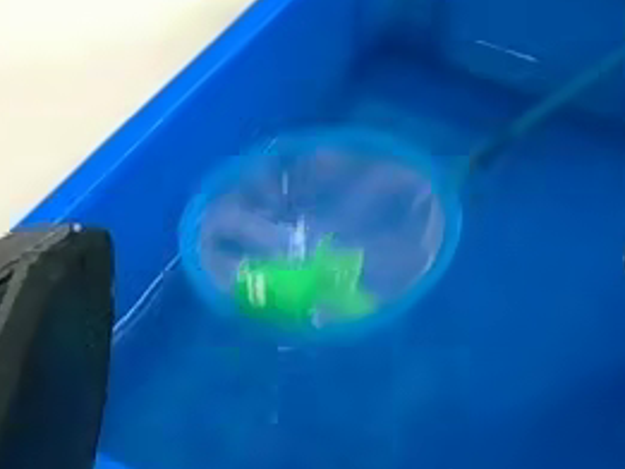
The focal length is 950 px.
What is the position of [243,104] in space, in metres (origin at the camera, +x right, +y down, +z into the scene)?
(-0.021, -0.039, 0.290)

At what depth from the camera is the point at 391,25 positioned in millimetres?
383

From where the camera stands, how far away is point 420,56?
0.390 meters

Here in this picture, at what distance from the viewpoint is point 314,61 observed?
335 mm

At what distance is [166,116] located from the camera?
0.254 metres

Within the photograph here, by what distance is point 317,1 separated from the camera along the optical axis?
1.058 feet

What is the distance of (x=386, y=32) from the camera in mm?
383

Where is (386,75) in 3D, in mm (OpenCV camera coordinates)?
(30, -63, 382)

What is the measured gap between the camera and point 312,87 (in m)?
0.340

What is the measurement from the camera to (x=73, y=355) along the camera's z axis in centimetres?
7.8

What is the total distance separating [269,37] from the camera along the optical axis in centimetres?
29.5

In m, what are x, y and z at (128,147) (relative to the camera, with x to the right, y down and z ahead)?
(-0.047, -0.022, 0.244)
